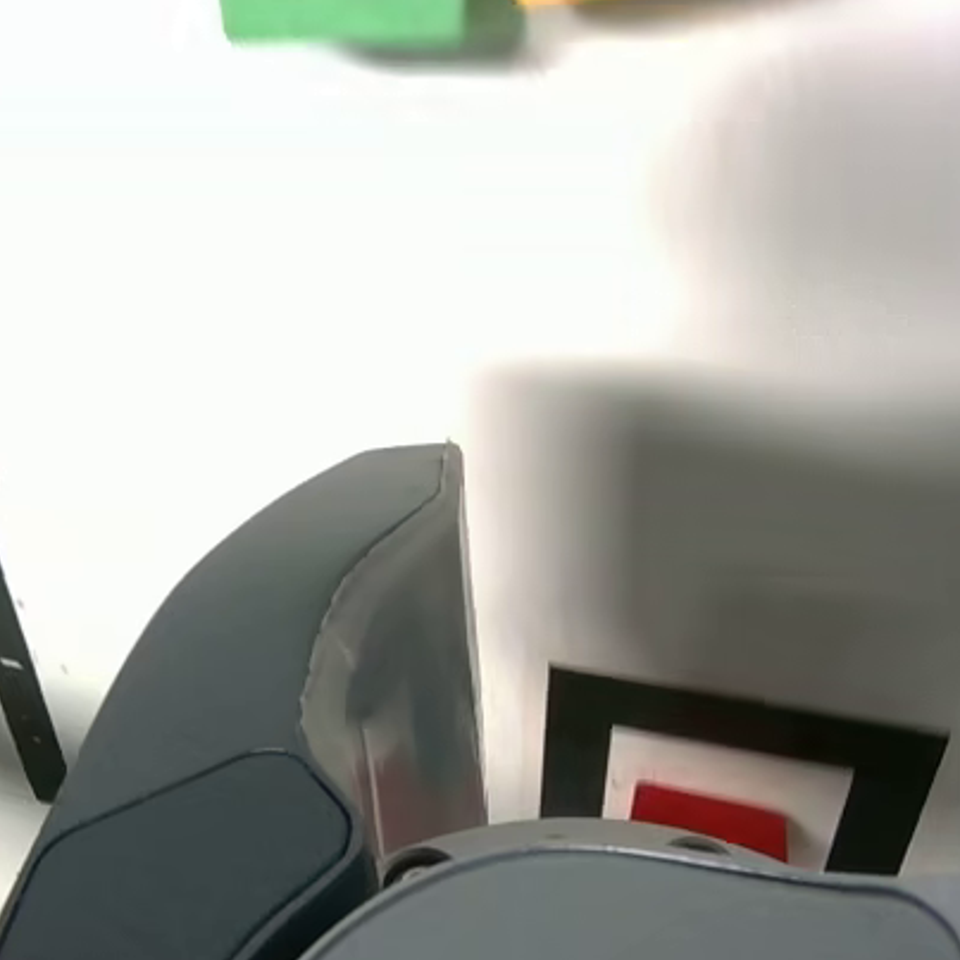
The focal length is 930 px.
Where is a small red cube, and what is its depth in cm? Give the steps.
Location: (711, 818)
Edge pixels: (635, 794), (786, 837)
Apparent size = √((786 − 635)² + (837 − 794)²) = 157 px
Physical size ≈ 4.1 cm
Distance = focal length × physical size / apparent size = 930 × 4.1 / 157 = 24.3 cm
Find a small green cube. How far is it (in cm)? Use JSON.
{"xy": [348, 3], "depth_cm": 13.8}
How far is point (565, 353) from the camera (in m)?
0.20
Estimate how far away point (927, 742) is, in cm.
22.2
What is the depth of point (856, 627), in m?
0.21
